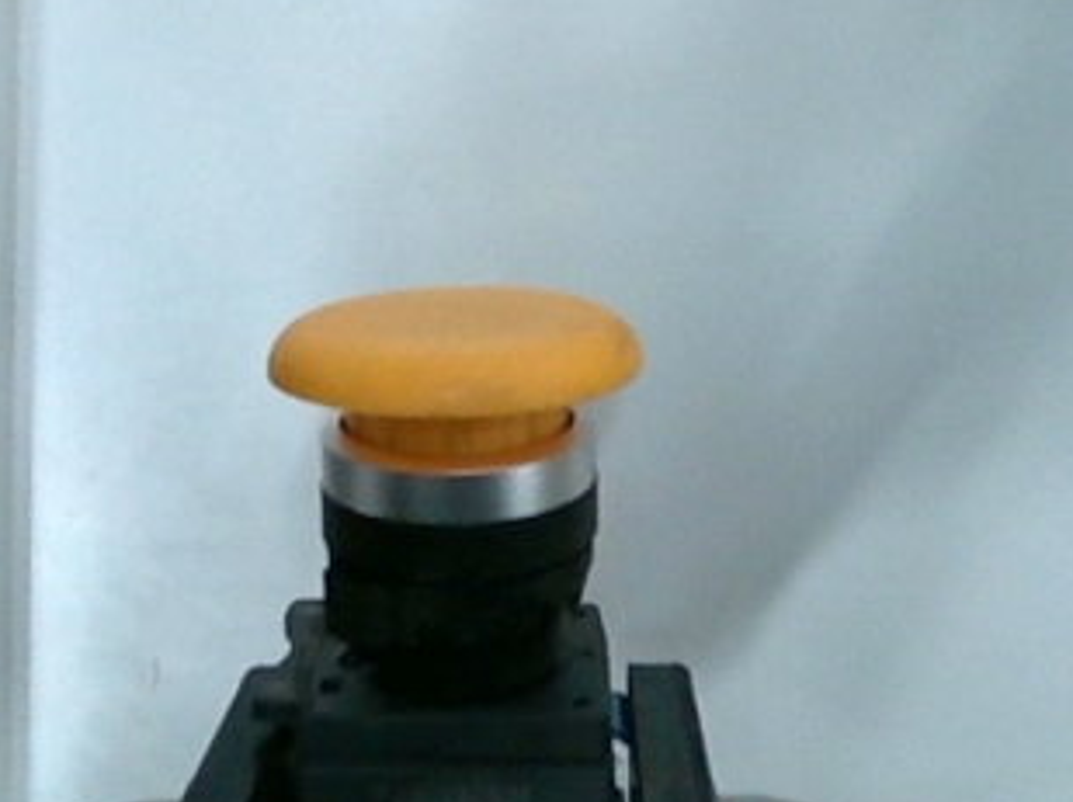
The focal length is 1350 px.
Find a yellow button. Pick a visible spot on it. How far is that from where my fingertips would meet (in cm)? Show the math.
Where the fingertips would meet: pixel (465, 734), depth ≈ 16.4 cm
Yellow button: pixel (449, 376), depth ≈ 14.3 cm
Ahead = object depth − fingertip depth = 14.3 − 16.4 = -2.1 cm
Right of the fingertips ≈ 0.0 cm
Down from the fingertips ≈ -4.6 cm
Straight-line distance = √(ahead² + right² + down²) = √((-2.1)² + 0.0² + (-4.6)²) = 5.1 cm
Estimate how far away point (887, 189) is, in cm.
19.6
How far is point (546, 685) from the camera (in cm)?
14.4
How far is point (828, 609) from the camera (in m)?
0.206
